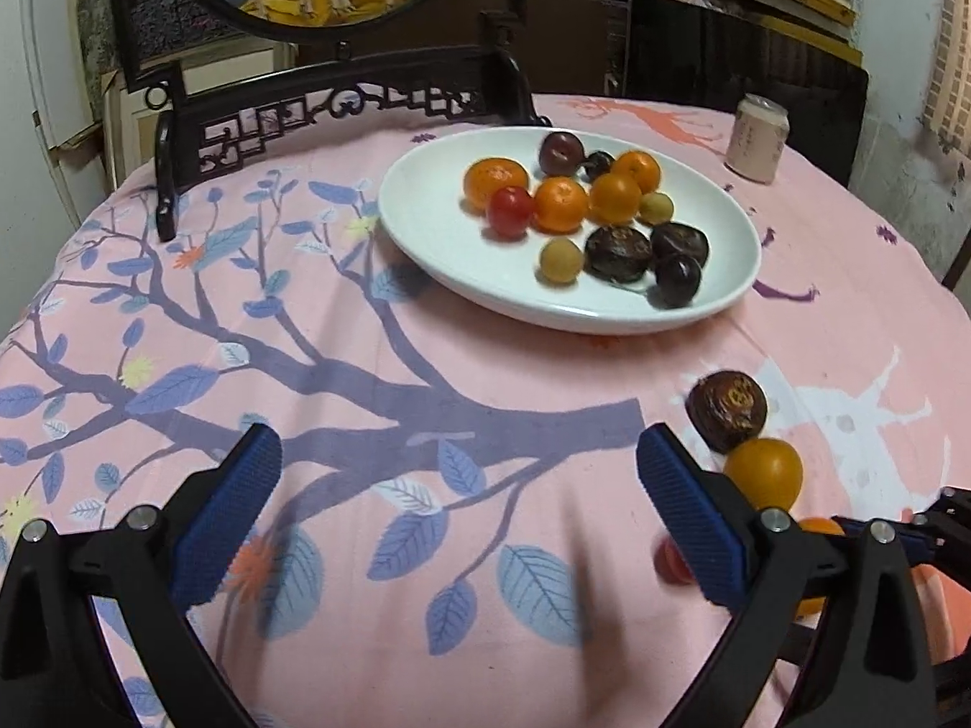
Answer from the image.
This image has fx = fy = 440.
Of the dark round fruit seen at column 563, row 154 and the red tomato seen at column 511, row 208, which has the smaller depth? Answer in a sentence. In this photo, of the dark round fruit seen at column 563, row 154 and the red tomato seen at column 511, row 208, the one closer to the camera is the red tomato.
depth from camera for the white plate
Answer in a sentence. The white plate sits 29.8 centimetres from the camera.
What's the red tomato seen at column 511, row 208's width? Answer in a sentence. The red tomato seen at column 511, row 208 has a width of 2.7 centimetres.
